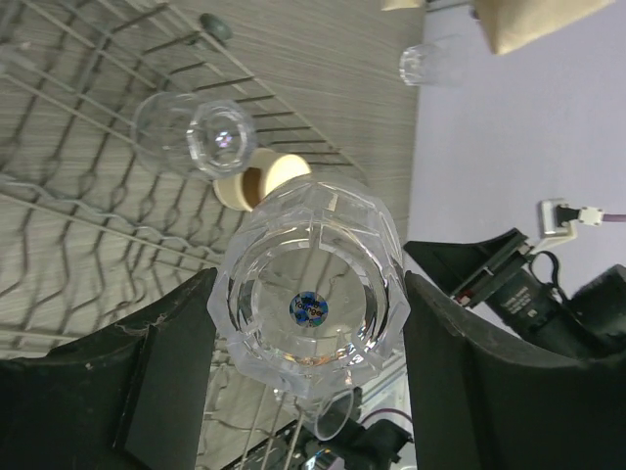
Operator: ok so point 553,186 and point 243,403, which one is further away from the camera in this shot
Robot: point 553,186
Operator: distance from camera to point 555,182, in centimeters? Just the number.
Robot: 66.0
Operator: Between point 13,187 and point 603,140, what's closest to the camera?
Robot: point 13,187
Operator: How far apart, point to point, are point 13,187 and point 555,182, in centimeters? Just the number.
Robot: 75.3
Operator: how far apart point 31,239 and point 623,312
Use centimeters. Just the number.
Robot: 51.5
